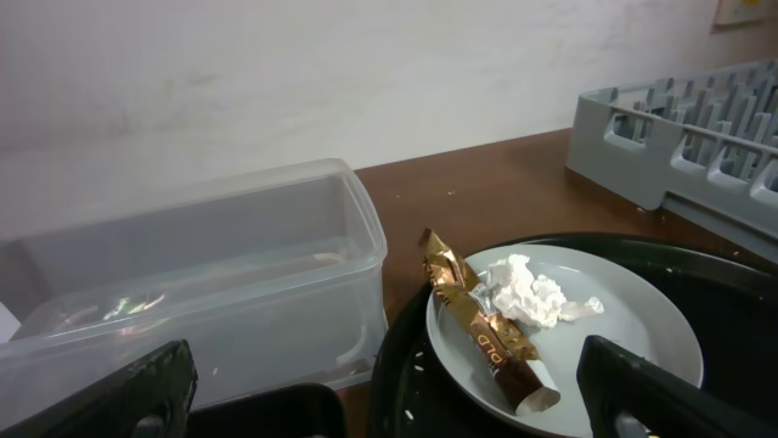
> If the robot grabbed at the view's centre and missed the wrapper, on which side of the wrapper did that attempt land, left or right?
Left.
> Which side of the wrapper do I put my fingers on to slide it closer to the gripper, right or left, in the camera view?
Right.
